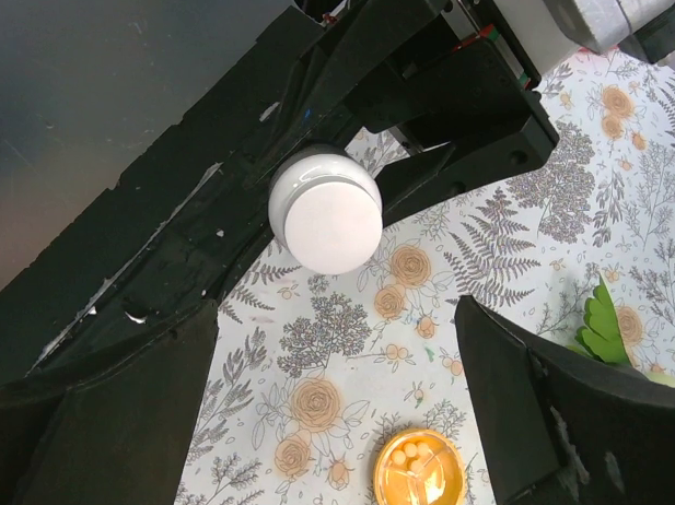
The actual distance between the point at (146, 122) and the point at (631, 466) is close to 0.406m.
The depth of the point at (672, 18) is 0.125m.
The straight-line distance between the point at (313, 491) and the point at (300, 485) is 0.011m.
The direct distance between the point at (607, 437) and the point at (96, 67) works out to 0.450m.
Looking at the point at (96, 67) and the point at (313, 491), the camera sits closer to the point at (313, 491).
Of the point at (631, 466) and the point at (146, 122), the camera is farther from the point at (146, 122).
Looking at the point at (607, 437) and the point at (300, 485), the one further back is the point at (300, 485).
